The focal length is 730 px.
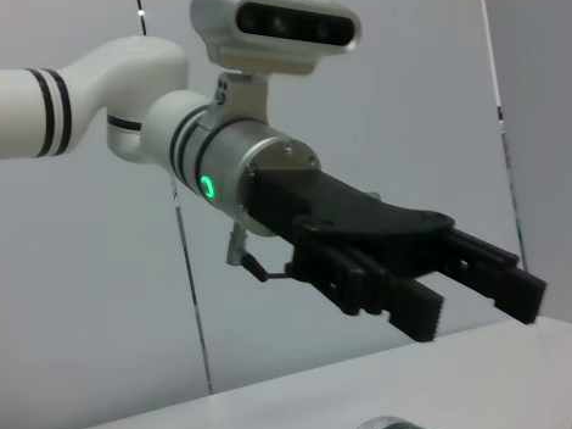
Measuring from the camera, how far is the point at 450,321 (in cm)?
91.9

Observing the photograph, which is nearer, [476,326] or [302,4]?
[302,4]

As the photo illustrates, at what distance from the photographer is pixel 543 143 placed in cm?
85.4

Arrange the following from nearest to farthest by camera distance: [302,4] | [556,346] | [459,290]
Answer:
[302,4] < [556,346] < [459,290]

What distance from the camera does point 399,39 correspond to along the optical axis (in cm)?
88.6

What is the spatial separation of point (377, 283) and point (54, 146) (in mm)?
263

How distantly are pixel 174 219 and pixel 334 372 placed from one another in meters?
0.250

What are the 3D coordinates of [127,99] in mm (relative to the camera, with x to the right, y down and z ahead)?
(-110, -80, 510)

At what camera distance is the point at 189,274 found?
0.849 m

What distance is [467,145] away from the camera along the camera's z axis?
0.913m

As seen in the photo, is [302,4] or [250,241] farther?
[250,241]

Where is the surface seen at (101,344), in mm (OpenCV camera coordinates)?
(-206, 145, 825)

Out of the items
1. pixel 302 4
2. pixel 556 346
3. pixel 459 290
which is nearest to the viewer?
pixel 302 4

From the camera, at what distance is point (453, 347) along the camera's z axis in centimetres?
85.4

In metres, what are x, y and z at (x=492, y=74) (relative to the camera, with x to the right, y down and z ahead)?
(0.253, -0.171, 0.913)

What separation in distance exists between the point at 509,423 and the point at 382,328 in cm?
29.9

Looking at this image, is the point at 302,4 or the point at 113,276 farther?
the point at 113,276

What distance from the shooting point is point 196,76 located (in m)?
0.835

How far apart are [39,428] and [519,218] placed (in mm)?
616

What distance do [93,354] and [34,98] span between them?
43.0cm

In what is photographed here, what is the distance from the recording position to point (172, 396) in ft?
2.764

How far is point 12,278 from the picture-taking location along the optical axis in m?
0.800

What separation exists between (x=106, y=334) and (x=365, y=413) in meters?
0.311
